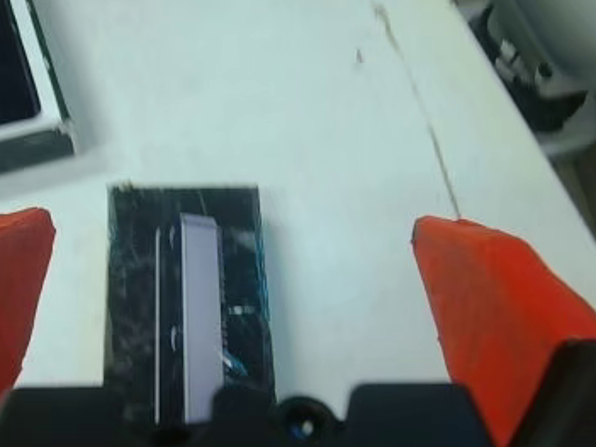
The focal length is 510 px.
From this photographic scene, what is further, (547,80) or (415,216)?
(547,80)

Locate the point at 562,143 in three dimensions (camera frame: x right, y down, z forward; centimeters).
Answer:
(17.5, -5.2, 37.1)

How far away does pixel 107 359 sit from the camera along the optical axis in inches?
5.96

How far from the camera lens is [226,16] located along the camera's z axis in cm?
25.8

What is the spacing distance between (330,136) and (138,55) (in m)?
0.097

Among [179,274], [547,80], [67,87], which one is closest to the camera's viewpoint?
[179,274]

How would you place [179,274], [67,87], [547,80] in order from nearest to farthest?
1. [179,274]
2. [67,87]
3. [547,80]

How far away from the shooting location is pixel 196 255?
171 mm

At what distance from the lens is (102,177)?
20.8 centimetres

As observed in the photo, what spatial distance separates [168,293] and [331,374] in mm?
69

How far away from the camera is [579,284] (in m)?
0.226

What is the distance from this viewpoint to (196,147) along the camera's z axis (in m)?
0.222

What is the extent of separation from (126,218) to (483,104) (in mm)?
178

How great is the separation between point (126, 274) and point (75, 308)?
35mm

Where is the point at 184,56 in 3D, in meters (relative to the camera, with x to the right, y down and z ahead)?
(-0.054, -0.078, 0.243)

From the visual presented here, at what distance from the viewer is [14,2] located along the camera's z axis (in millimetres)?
213

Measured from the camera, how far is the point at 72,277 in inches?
7.36

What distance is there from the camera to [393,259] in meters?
0.215

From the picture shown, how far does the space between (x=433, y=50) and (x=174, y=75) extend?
0.420 ft

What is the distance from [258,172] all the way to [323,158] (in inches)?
1.17

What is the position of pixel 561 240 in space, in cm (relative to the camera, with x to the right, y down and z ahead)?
(11.2, 0.8, 23.4)

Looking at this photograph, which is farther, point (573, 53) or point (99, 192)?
point (573, 53)

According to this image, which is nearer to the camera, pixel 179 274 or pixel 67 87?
pixel 179 274
